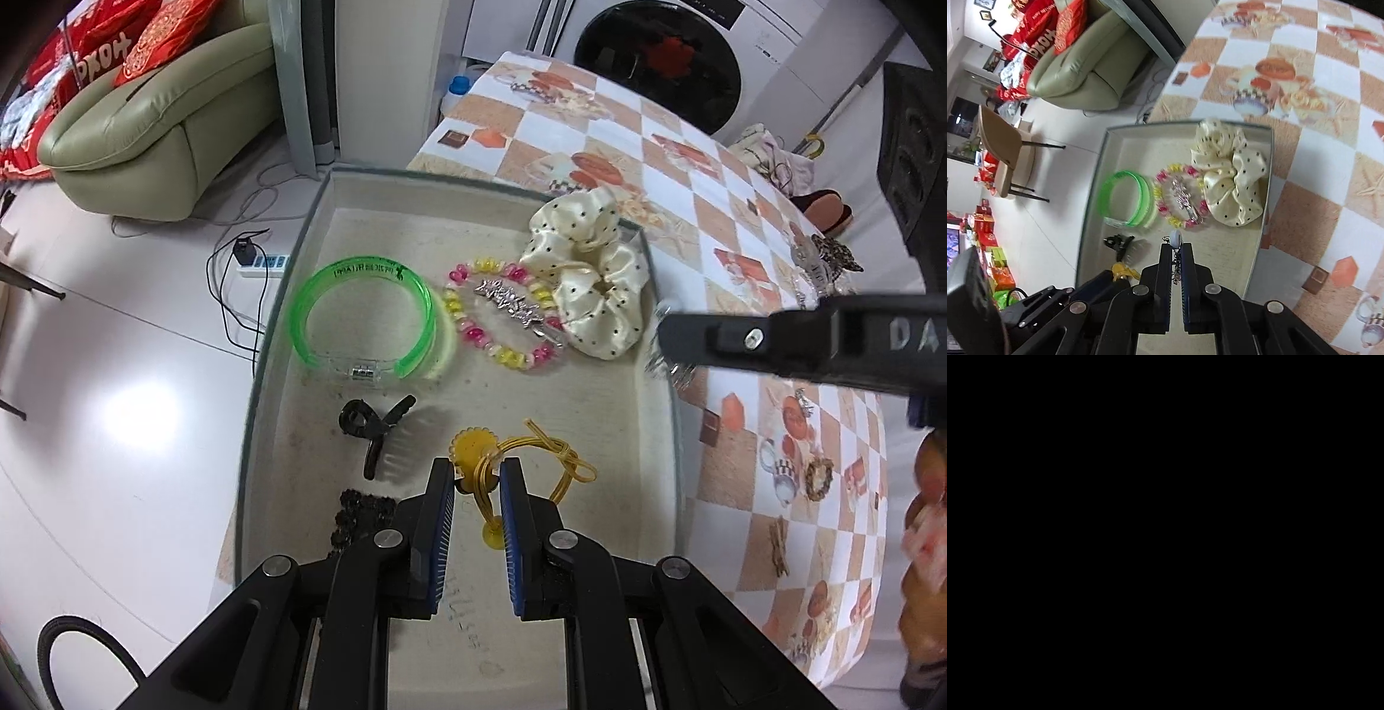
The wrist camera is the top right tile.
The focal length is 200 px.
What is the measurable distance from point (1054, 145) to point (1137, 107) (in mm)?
820

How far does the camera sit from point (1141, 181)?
0.795 ft

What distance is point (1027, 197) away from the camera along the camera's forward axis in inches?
50.78

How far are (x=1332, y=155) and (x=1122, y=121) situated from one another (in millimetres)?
1149

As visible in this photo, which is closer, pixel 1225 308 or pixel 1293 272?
pixel 1225 308

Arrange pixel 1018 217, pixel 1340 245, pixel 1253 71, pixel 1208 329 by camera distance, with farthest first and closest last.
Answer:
1. pixel 1018 217
2. pixel 1253 71
3. pixel 1340 245
4. pixel 1208 329

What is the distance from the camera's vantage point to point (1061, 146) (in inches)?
59.71

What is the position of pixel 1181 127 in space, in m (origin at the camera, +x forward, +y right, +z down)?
(0.220, 0.018, -0.055)

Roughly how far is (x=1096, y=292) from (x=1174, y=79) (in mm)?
287

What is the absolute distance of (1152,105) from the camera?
108.2 centimetres

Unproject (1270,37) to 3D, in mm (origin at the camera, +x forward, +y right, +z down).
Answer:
(215, 147, -210)

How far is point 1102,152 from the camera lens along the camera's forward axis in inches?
10.53

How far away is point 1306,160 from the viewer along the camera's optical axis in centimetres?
16.8

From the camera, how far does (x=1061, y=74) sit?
0.762 meters

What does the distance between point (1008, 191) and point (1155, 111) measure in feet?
4.659

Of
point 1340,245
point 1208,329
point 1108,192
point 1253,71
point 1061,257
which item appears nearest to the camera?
point 1208,329

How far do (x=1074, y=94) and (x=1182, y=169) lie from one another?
97.4cm

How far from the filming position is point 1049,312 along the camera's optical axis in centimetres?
12.9

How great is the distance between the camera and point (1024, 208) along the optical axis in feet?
5.649

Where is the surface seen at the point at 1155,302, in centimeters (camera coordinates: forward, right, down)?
(6.7, -0.4, 4.7)

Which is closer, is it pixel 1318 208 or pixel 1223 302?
pixel 1223 302

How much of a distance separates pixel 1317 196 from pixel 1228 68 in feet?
0.645

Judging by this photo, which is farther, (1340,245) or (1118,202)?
(1118,202)
